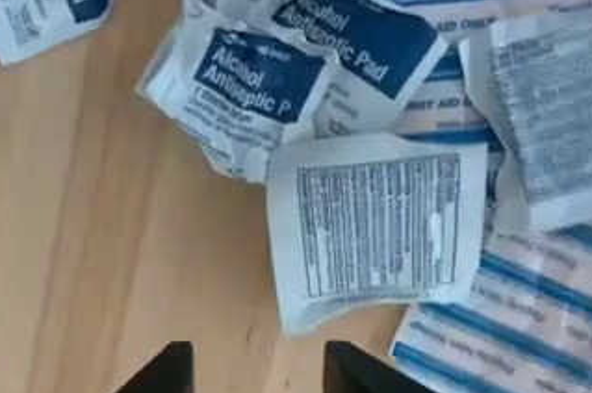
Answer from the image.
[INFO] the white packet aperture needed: 2.0 in.
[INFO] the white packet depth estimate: 5.8 in.
